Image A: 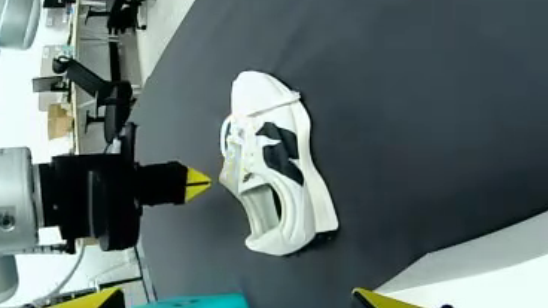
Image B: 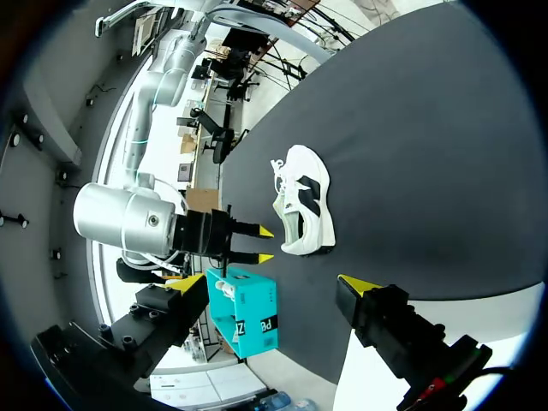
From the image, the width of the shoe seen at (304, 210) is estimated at 5.1 inches.
